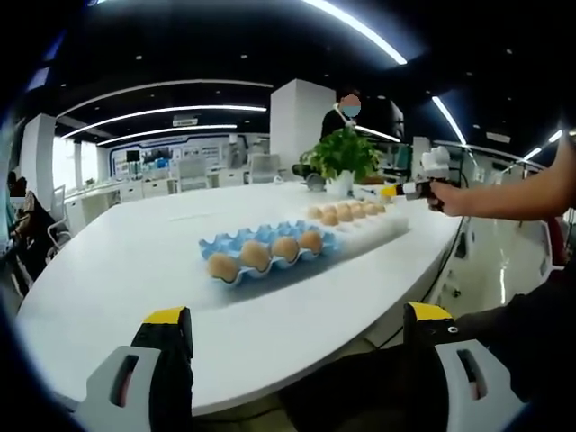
Which one is more in the foreground, the surface at (x=273, y=140) or the surface at (x=306, y=216)?
=> The surface at (x=306, y=216)
Which one is more in the foreground, the surface at (x=200, y=202) or the surface at (x=304, y=324)?
=> The surface at (x=304, y=324)
Which one is more in the foreground, the surface at (x=428, y=117) or the surface at (x=305, y=308)?
=> The surface at (x=305, y=308)
For this image, determine the depth of the surface at (x=221, y=301). Measure in cm.
=> 22.8 centimeters
